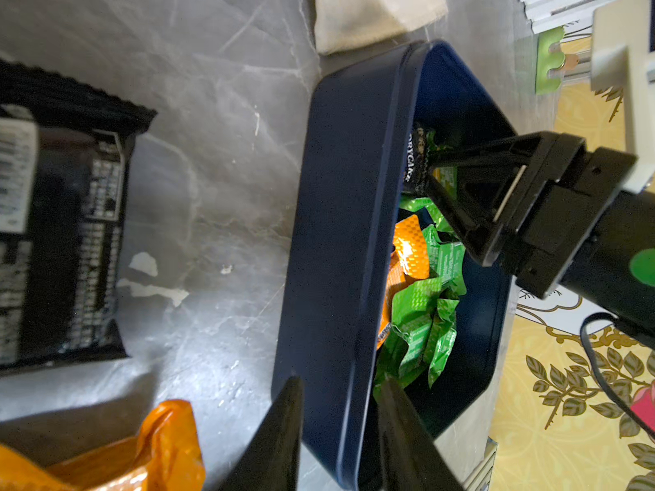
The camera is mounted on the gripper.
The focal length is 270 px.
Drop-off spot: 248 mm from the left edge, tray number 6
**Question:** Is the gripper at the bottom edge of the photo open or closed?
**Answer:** The gripper is open, with a gap between its two fingers.

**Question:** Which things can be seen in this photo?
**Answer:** Navy box, green, orange and black packets, robot arm, gripper fingers, beige cloth, grey surface, floral-patterned surface

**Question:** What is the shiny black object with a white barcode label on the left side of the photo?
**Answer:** It is a black packet with a barcode and printed text on it.

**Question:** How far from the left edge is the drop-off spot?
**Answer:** 248 mm

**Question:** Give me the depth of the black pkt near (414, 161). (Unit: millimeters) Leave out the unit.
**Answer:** 171

